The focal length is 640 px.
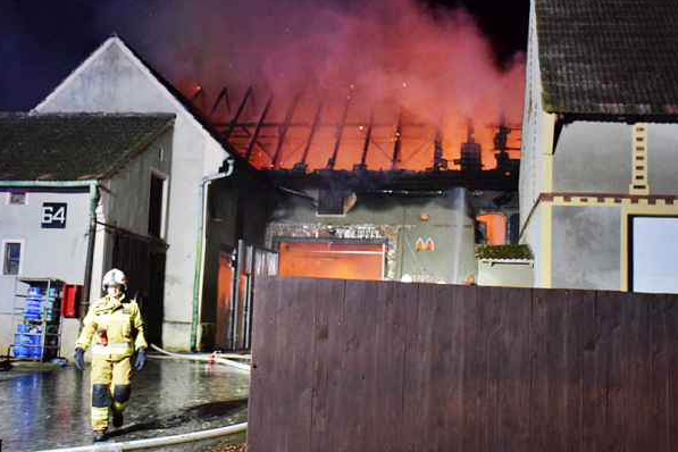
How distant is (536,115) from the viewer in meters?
13.1

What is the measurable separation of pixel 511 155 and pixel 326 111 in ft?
32.4

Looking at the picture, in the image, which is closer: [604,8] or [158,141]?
[604,8]

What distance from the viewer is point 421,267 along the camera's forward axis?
20.1 meters

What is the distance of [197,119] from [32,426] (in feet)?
37.9

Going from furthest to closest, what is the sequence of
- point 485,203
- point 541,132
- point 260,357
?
point 485,203, point 541,132, point 260,357

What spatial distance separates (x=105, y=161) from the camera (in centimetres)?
1419

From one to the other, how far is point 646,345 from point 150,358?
11.4 m

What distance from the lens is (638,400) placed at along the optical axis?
562 centimetres

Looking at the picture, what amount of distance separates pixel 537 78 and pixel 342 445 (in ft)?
32.3

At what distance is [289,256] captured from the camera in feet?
74.0

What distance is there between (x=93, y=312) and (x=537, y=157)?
8.79m

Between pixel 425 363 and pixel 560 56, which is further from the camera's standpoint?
pixel 560 56

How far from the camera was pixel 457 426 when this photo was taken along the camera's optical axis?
540cm

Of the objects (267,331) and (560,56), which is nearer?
(267,331)

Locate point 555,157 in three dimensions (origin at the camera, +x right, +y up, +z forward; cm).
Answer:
(375, 119, 1118)

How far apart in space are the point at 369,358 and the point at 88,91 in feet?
50.2

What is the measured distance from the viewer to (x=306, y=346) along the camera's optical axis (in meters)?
5.32

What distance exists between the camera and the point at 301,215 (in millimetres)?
20968

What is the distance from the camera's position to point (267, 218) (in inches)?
836

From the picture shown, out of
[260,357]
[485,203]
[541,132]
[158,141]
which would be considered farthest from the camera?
[485,203]

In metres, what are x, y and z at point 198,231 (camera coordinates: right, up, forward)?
(-3.70, -0.13, 16.64)

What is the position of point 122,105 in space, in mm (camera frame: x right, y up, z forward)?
(-6077, 3387, 17637)
